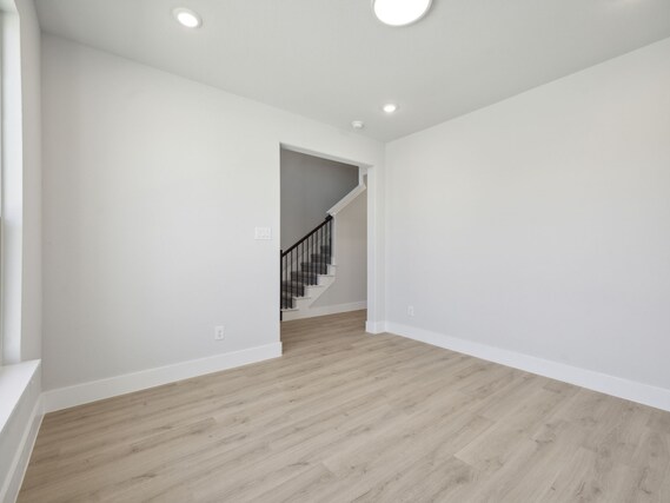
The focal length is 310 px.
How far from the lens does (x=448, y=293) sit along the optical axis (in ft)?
11.4

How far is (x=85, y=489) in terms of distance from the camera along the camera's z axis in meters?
1.43

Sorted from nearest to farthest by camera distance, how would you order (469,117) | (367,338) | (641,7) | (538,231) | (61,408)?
(641,7) → (61,408) → (538,231) → (469,117) → (367,338)

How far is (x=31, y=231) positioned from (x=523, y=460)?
119 inches

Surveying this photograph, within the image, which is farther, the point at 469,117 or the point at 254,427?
the point at 469,117

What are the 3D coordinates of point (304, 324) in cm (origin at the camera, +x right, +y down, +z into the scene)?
(-45, 109, 458)

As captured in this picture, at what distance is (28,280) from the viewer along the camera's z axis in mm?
1735

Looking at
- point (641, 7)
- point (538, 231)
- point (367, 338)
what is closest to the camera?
point (641, 7)

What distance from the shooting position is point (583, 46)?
217cm

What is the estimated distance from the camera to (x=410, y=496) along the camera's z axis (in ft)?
4.53

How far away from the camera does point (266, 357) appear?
308 centimetres

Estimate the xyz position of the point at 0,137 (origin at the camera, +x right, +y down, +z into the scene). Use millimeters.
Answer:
(-1654, -566, 1538)

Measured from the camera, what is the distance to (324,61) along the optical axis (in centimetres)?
238

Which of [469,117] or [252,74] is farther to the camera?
[469,117]

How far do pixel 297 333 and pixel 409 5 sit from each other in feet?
11.6

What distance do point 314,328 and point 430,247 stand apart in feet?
6.41

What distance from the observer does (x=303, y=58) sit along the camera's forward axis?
234cm

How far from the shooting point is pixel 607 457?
64.5 inches

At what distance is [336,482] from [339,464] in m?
0.12

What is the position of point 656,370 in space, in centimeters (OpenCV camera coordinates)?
(229, 85, 215)

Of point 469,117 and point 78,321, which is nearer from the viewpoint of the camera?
point 78,321

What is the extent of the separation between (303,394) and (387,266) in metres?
2.22

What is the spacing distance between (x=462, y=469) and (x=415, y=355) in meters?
1.69
